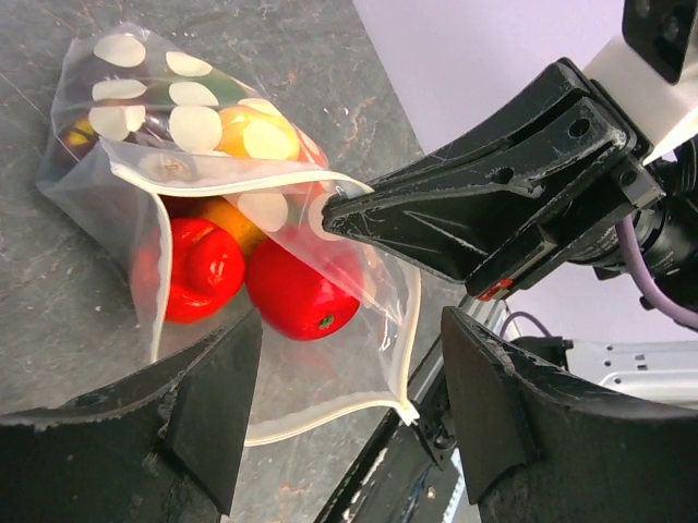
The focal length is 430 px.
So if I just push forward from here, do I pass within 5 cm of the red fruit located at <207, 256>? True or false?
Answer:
false
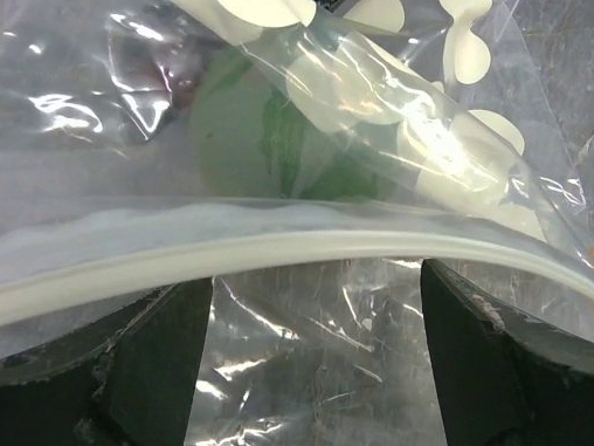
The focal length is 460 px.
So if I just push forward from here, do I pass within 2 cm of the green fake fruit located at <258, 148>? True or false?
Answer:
false
